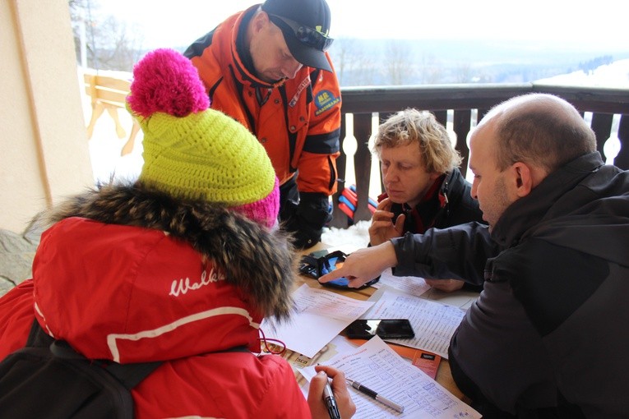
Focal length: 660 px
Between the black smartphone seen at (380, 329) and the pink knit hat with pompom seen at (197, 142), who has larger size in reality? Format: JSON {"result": "pink knit hat with pompom"}
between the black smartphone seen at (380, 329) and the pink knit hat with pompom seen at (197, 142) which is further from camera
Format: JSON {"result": "black smartphone"}
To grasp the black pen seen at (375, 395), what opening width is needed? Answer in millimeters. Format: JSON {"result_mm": 11}
